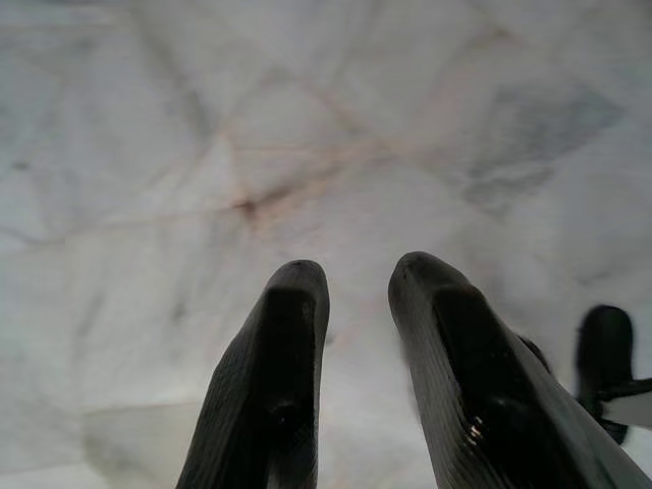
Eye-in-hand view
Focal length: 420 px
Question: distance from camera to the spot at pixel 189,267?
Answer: 73.9 cm.

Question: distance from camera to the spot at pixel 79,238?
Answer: 80.5 cm.

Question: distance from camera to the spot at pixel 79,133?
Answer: 81.7 cm.

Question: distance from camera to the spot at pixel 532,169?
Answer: 66.1 cm.

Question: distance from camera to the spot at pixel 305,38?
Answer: 75.9 cm.

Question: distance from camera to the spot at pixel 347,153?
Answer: 70.3 cm.

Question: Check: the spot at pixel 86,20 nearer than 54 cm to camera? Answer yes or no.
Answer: no

